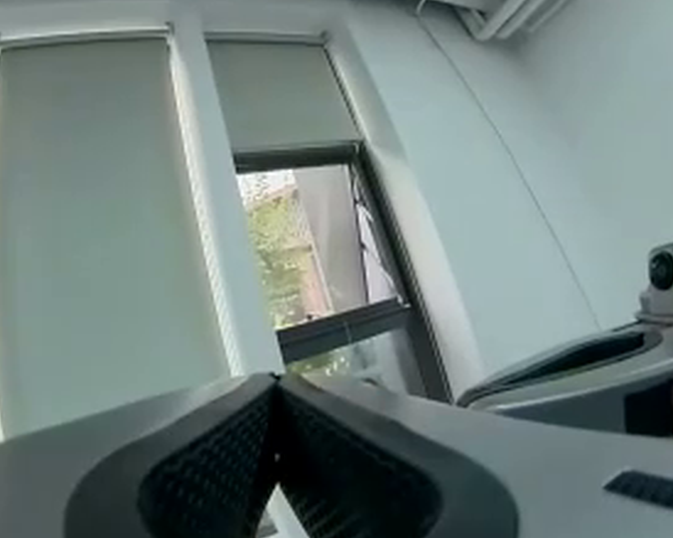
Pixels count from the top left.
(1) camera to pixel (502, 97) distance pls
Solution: Close to 2.05 meters.
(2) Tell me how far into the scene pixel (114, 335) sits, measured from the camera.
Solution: Depth: 1.05 meters.
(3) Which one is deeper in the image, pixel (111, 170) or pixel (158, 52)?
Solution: I think pixel (158, 52).
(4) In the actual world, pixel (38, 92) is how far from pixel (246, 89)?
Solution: ~0.89 meters
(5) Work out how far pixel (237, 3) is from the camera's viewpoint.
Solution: 1.36 meters.
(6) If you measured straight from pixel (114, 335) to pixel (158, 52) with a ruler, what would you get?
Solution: That's roughly 1.20 meters.
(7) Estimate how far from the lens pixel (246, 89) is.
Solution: Estimated at 1.48 meters.
